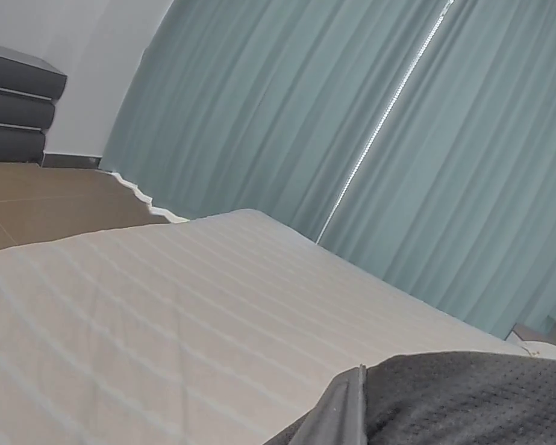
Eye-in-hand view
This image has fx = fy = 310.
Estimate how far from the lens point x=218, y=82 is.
1.843 m

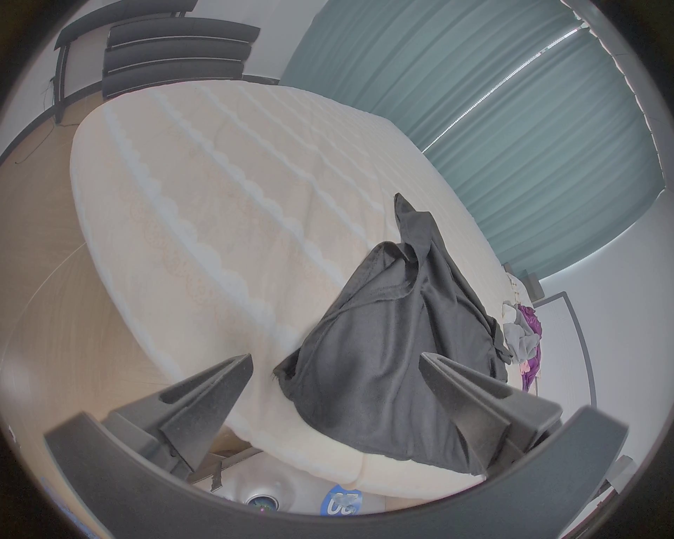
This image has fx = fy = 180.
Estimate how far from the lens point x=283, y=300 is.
0.136 m

